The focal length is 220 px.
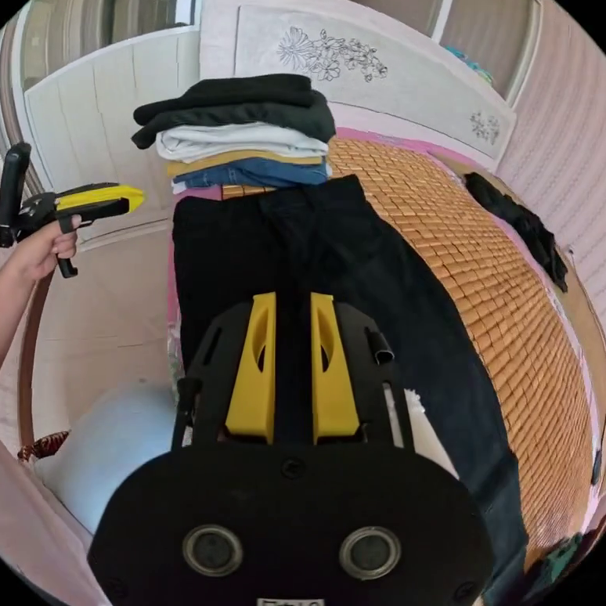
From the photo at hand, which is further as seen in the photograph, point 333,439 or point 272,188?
point 272,188

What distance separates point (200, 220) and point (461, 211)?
2.070 feet

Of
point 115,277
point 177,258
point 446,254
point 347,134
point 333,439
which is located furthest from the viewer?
point 115,277

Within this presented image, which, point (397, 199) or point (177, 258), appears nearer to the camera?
point (177, 258)

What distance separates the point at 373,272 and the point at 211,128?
33.6 cm

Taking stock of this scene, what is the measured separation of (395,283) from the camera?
0.899 ft

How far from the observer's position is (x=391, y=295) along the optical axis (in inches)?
10.31

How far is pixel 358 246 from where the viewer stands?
0.292 meters

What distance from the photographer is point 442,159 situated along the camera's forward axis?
78.1cm

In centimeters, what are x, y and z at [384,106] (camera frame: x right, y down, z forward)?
(36.2, -83.8, 68.3)

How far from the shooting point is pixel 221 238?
0.901 ft

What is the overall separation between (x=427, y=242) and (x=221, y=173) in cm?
39.0

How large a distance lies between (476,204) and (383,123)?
0.557m

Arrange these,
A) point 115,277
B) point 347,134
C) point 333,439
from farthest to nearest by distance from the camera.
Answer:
point 115,277 > point 347,134 > point 333,439

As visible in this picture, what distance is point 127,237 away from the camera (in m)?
1.028

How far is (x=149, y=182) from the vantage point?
0.819m

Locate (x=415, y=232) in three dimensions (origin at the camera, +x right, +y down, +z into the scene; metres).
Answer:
(0.207, -0.127, 0.364)

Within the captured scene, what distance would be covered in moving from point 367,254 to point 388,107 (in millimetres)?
923

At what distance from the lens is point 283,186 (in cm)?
35.3

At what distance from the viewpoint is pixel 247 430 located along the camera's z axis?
0.191ft

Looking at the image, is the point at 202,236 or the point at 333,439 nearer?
the point at 333,439

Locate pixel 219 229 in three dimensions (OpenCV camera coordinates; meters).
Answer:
(-0.116, -0.101, 0.283)

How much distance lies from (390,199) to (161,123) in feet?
1.487
